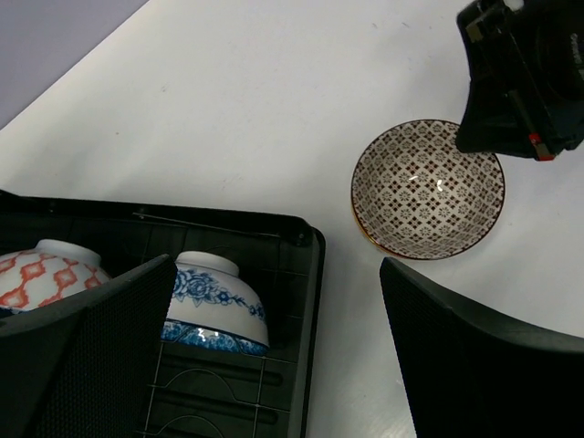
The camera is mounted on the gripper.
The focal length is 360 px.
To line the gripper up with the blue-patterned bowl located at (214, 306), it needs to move 4 cm left.
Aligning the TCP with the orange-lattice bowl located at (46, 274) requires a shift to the left.
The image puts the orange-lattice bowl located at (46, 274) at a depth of 25 cm.
